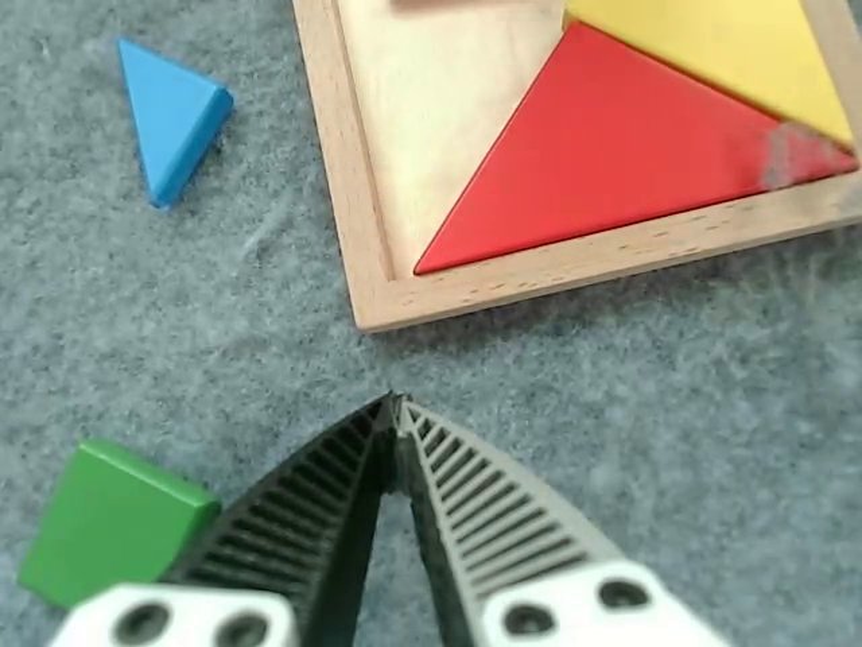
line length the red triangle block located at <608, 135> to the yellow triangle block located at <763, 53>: 3.6 cm
